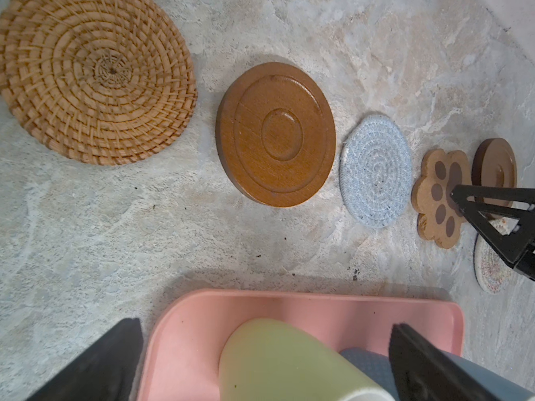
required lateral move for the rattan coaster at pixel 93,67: left
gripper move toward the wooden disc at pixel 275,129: 0.9 cm right / 2.0 cm up / 15.4 cm forward
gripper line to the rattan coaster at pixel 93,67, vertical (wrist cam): 7.0 cm up
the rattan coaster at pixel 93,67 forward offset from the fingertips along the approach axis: 11.3 cm
